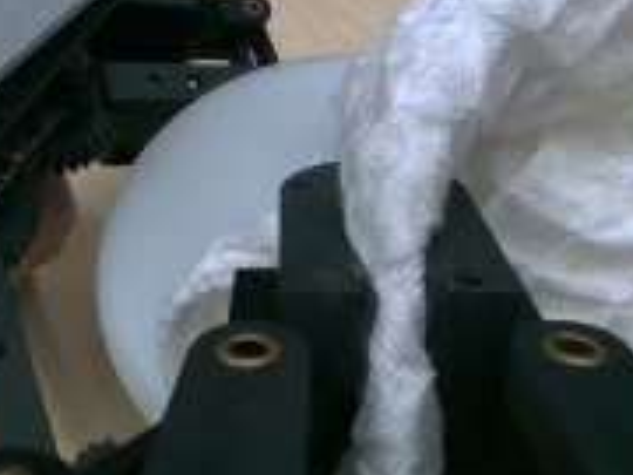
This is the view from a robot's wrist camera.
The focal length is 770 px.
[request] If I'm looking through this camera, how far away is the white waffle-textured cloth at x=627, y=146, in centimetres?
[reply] 12.5 centimetres from the camera.
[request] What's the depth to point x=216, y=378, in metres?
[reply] Around 0.068 metres.
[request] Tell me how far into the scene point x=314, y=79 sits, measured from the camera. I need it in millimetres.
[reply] It's about 138 millimetres away.
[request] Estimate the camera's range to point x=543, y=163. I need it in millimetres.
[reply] It's about 122 millimetres away.
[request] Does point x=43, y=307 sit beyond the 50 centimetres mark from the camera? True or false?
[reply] false
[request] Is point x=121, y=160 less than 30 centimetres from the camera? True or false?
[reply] true
